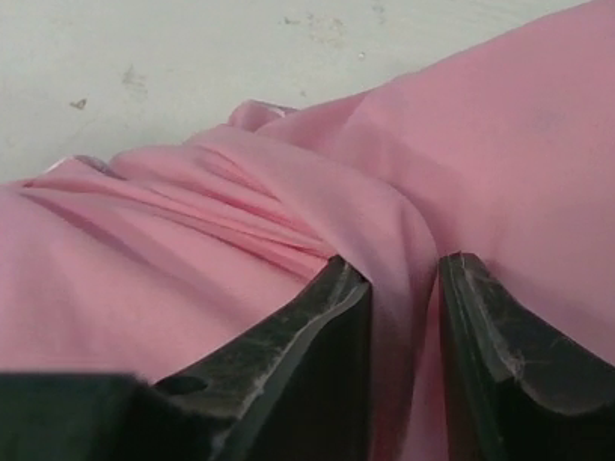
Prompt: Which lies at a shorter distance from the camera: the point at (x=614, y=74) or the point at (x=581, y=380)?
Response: The point at (x=581, y=380)

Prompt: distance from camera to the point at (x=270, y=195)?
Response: Around 17.6 centimetres

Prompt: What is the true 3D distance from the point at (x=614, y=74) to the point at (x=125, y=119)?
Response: Around 30.7 centimetres

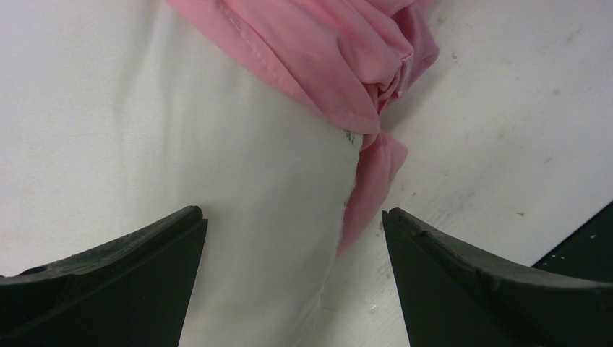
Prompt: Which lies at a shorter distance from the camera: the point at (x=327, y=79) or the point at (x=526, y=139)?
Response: The point at (x=327, y=79)

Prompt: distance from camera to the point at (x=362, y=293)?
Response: Around 29.7 centimetres

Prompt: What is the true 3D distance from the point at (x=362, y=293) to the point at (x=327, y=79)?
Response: Around 21.8 centimetres

